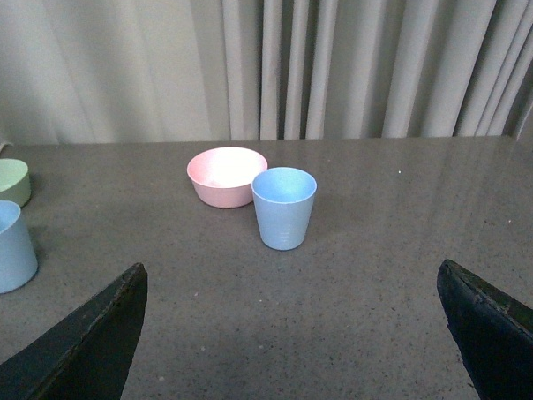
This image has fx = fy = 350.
the cup at pixel [282, 190] from gripper fingertips	356 millimeters
